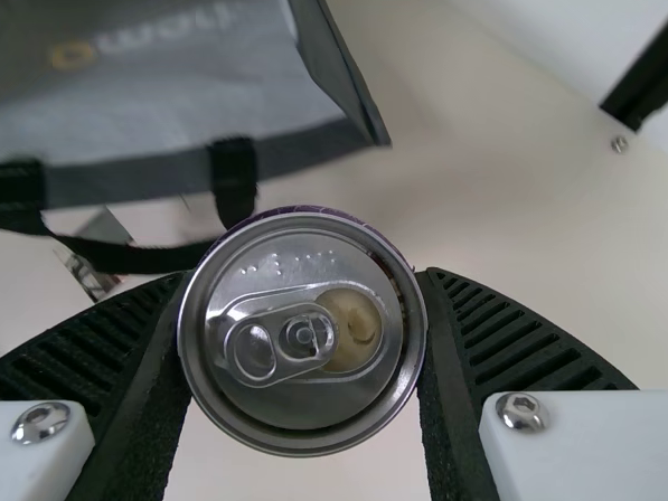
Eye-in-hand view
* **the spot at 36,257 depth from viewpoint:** 15.6 in.
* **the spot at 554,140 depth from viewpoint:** 15.0 in.
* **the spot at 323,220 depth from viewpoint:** 3.9 in.
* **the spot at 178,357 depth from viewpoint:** 3.8 in.
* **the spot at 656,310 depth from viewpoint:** 13.2 in.
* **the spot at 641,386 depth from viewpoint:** 12.7 in.
